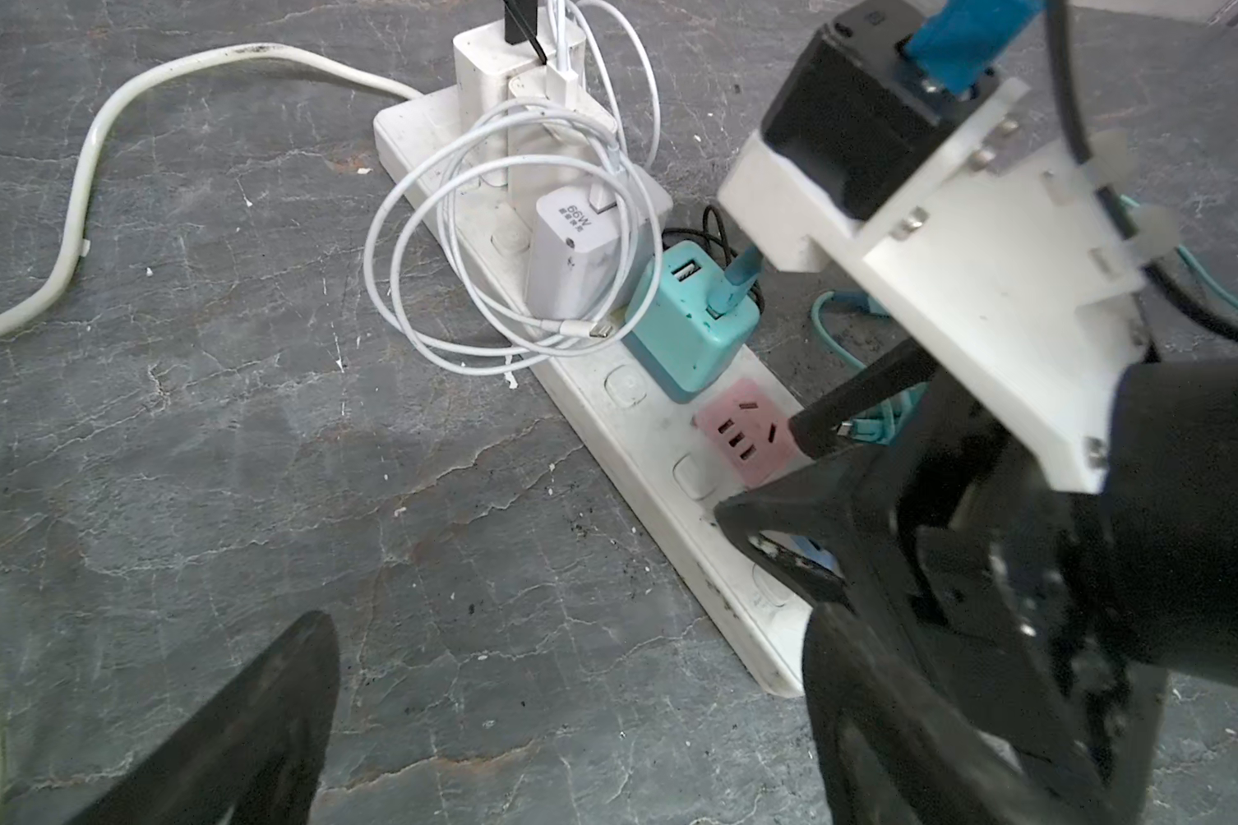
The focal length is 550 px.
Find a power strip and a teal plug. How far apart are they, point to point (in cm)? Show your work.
Power strip: at (642, 438), depth ~ 21.4 cm
Teal plug: at (685, 343), depth ~ 19.8 cm
Offset in the image plane ~ 3.7 cm
Depth offset = 21.4 - 19.8 = 1.6 cm
Distance = sqrt(offset in the image plane**2 + depth offset**2) = sqrt(3.7**2 + 1.6**2) = 4.0 cm
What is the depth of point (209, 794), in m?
0.06
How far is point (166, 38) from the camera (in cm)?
33.3
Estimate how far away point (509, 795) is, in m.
0.18
